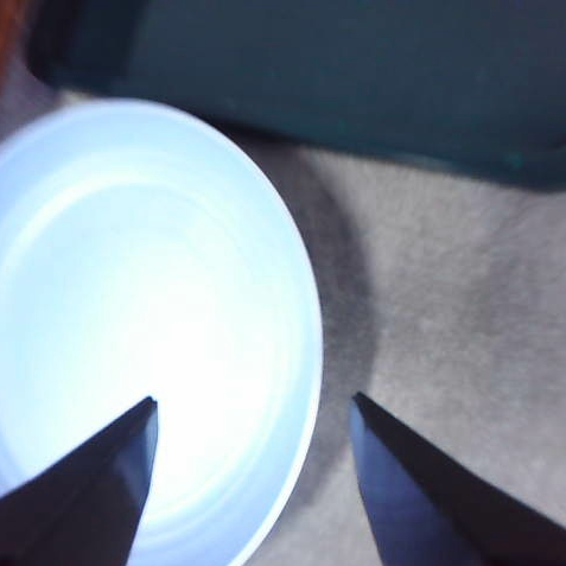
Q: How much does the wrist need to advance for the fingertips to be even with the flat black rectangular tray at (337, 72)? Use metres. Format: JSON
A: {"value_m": 0.118}
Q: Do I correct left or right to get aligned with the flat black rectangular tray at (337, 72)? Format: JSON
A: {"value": "right"}
